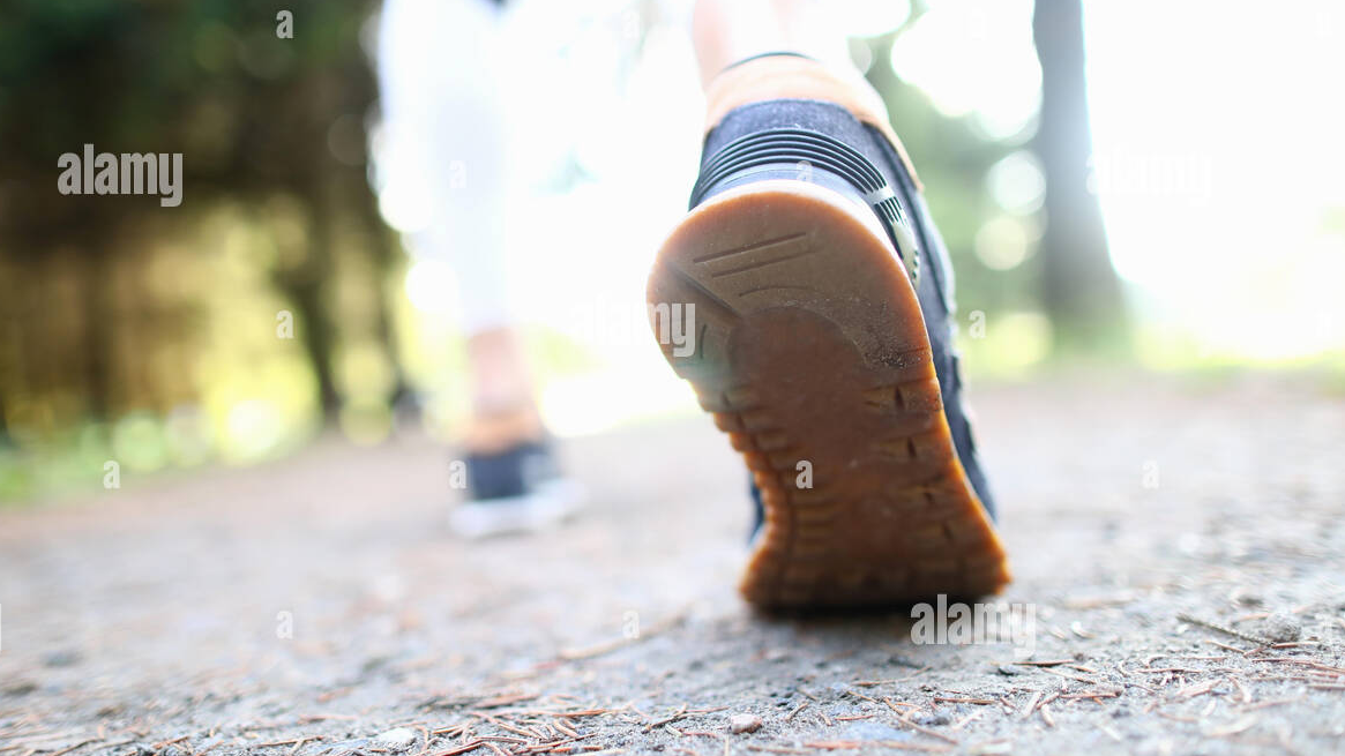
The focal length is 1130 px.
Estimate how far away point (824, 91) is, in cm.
46.2
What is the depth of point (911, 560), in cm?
45.8
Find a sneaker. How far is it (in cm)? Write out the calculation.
Pixel: (828, 347)
Opposite edges: (756, 59), (891, 600)
Apparent size = sqrt((891 - 756)**2 + (600 - 59)**2) = 558 px
Real size ~ 21.0 cm
Depth = focal length * real size / apparent size = 1130 * 21.0 / 558 = 42.5 cm
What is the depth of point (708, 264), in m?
0.407
